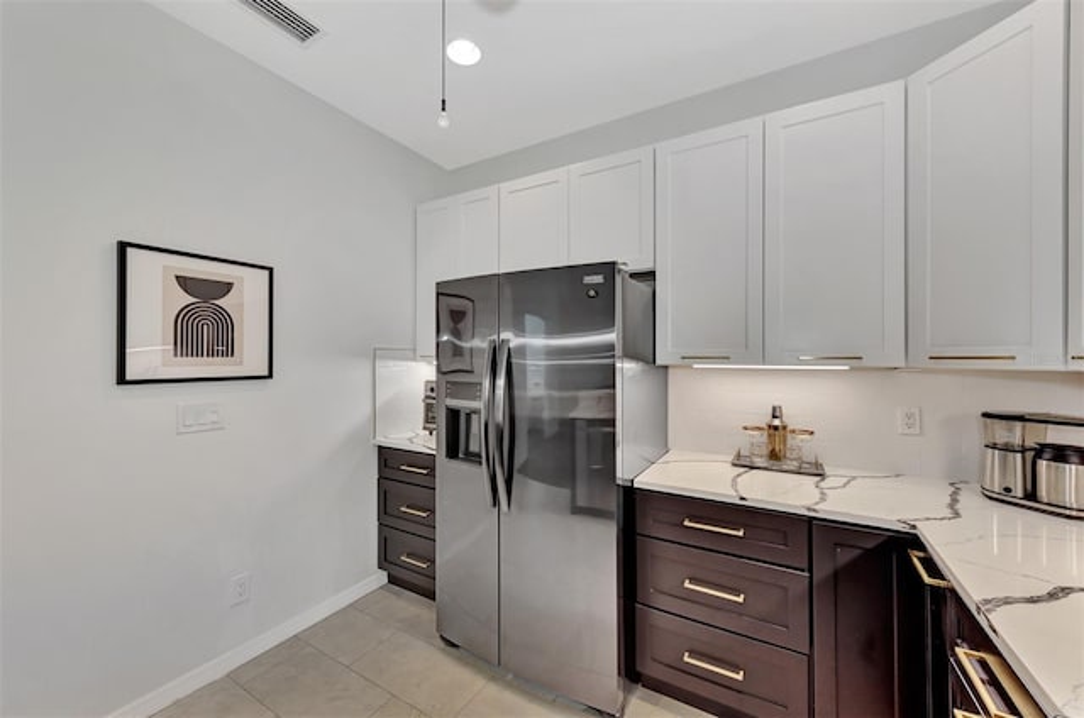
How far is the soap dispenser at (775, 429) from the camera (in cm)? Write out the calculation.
Edges: (777, 404), (777, 461)
True size ≈ 26.2 cm
Size in pixels = 461 - 404 = 57 px
Focal length ≈ 440 px
Distance = focal length × true size / size in pixels = 440 × 26.2 / 57 = 202.2 cm
